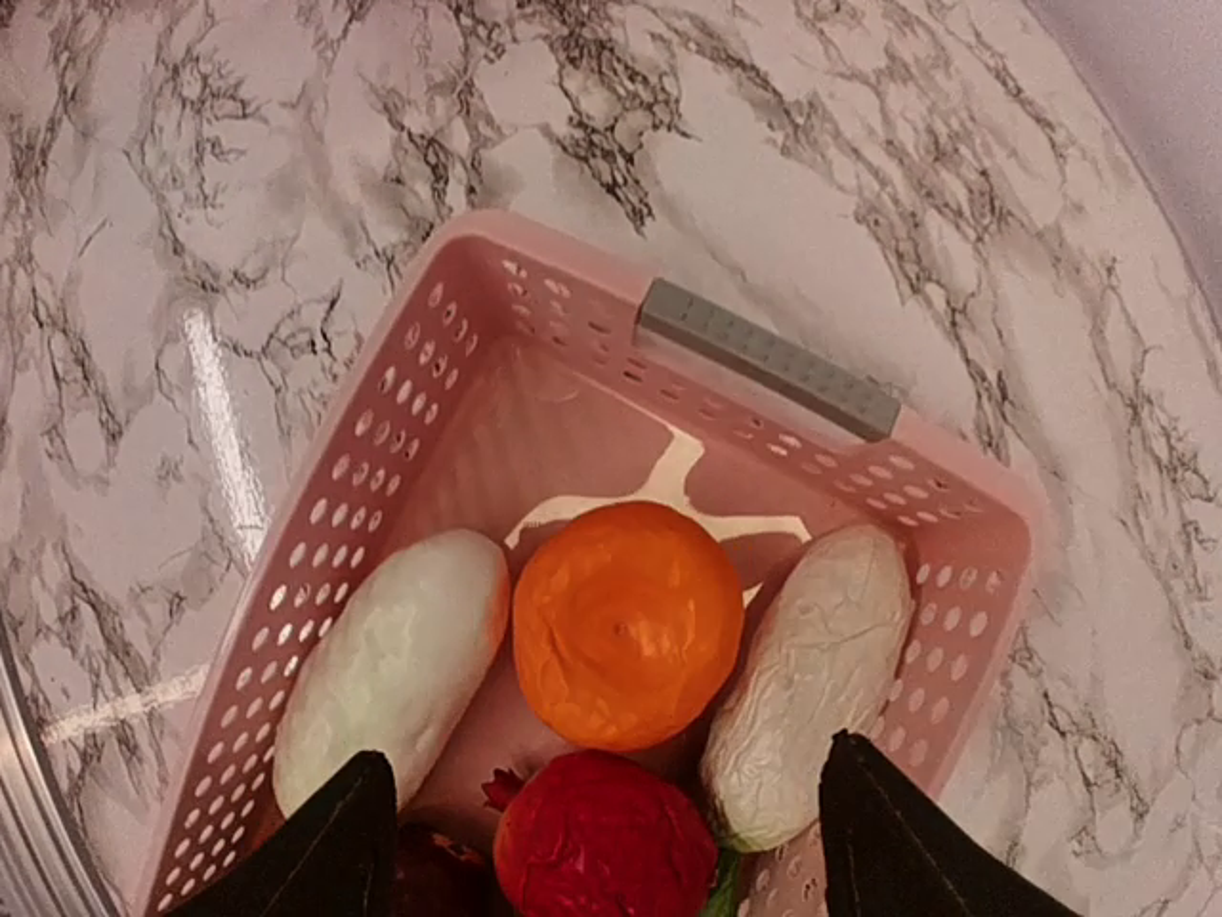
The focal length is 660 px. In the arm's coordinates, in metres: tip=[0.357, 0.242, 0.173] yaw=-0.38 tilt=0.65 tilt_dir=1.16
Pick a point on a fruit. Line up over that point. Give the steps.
Fruit: pixel (631, 600)
Going straight down, the gripper lands at: (591, 687)
Error right in the image ≈ 0.012 m
Error up in the image ≈ 0.026 m
Image right, in the arm's axes = (cos(yaw), sin(yaw)) = (cos(-0.38), sin(-0.38)) = (0.929, -0.371)
Image up, in the arm's axes = (-sin(yaw), cos(yaw)) = (0.371, 0.929)
Move = error right × image right + error up × image up = 0.012 × (0.929, -0.371) + 0.026 × (0.371, 0.929) = (0.021, 0.020) m
Goal = tip + move = (0.357, 0.242) + (0.021, 0.020) = (0.378, 0.262) m
Length of the move = √(0.021² + 0.020²) = 0.029 m
Lined up before moving (within 0.02 m)? 0.029 ≥ 0.02, so no
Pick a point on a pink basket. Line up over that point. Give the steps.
Pink basket: pixel (537, 383)
Going straight down, the gripper lands at: (591, 687)
Error right in the image ≈ -0.019 m
Error up in the image ≈ 0.110 m
Image right, in the arm's axes = (cos(yaw), sin(yaw)) = (cos(-0.38), sin(-0.38)) = (0.929, -0.371)
Image up, in the arm's axes = (-sin(yaw), cos(yaw)) = (0.371, 0.929)
Move = error right × image right + error up × image up = -0.019 × (0.929, -0.371) + 0.110 × (0.371, 0.929) = (0.023, 0.109) m
Goal = tip + move = (0.357, 0.242) + (0.023, 0.109) = (0.380, 0.351) m
Length of the move = √(0.023² + 0.109²) = 0.111 m
Lined up before moving (within 0.02 m)? 0.111 ≥ 0.02, so no
